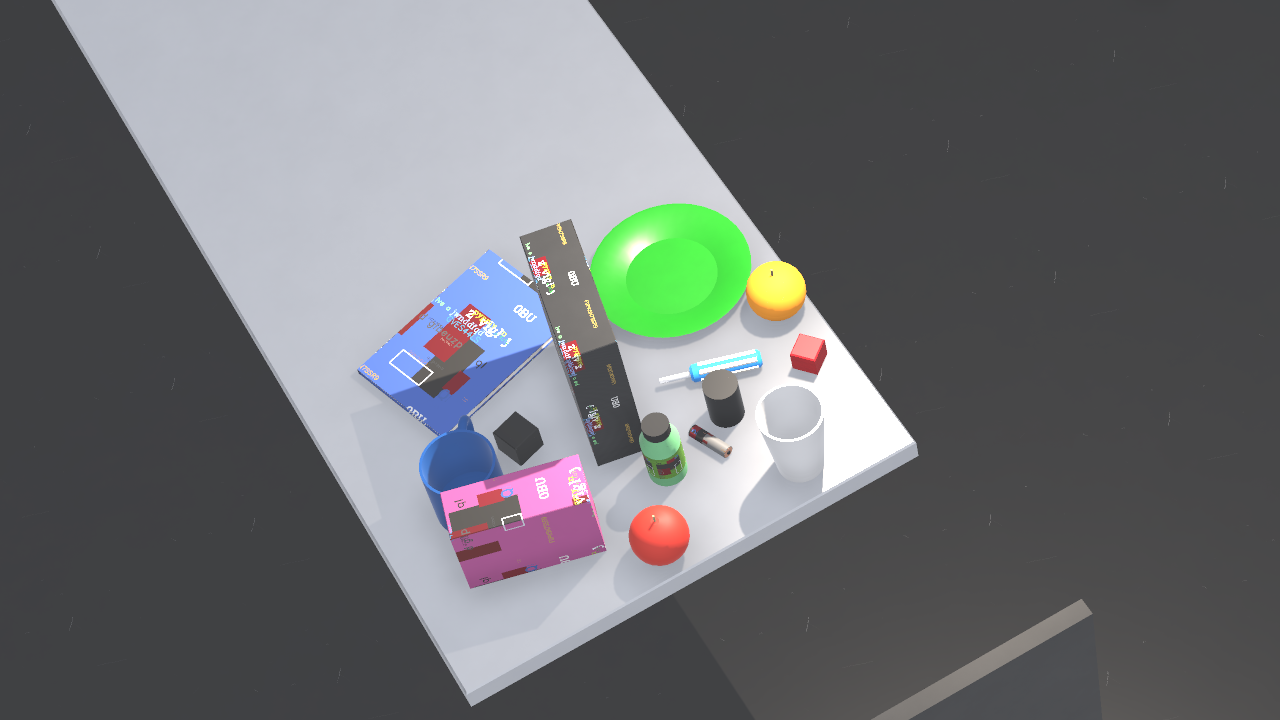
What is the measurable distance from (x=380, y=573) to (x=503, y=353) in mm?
1011

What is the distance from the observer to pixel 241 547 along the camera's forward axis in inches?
179.36

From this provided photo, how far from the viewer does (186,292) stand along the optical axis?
482.4cm

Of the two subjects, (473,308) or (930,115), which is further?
(930,115)

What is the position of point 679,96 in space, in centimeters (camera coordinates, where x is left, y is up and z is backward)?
(-6.0, 39.9, -488.1)

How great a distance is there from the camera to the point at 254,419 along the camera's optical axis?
4.675m

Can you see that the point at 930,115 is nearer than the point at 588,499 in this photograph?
No

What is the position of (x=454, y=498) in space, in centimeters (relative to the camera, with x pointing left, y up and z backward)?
(19.3, -14.4, -334.7)

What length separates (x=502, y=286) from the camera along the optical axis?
3.606 metres

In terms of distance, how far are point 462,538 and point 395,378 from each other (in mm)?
300

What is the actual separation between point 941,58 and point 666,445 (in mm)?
1615

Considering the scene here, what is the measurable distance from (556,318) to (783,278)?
296 millimetres

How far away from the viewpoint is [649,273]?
11.779 ft

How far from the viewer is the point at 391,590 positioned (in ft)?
14.686

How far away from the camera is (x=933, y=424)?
4485 millimetres

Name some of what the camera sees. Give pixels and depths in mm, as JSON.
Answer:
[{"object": "battery", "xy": [710, 441], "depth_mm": 3442}, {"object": "block", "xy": [518, 438], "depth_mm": 3458}]

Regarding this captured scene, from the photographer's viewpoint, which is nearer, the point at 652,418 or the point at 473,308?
the point at 652,418

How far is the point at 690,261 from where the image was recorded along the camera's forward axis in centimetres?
359.0
